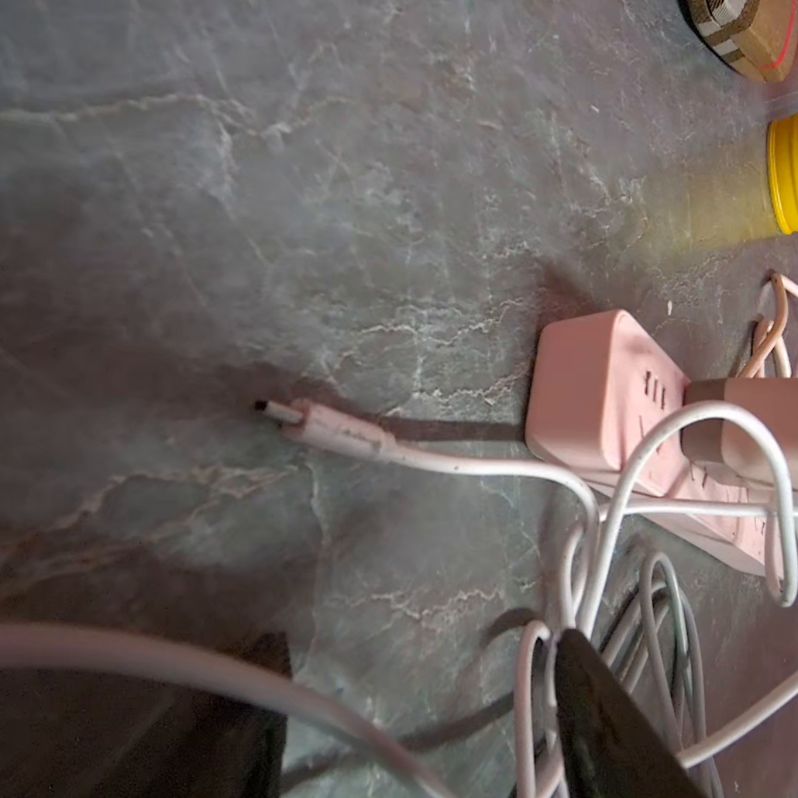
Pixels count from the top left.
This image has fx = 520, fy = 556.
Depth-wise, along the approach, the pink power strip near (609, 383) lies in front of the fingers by 0.063 m.
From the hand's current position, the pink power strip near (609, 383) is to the right.
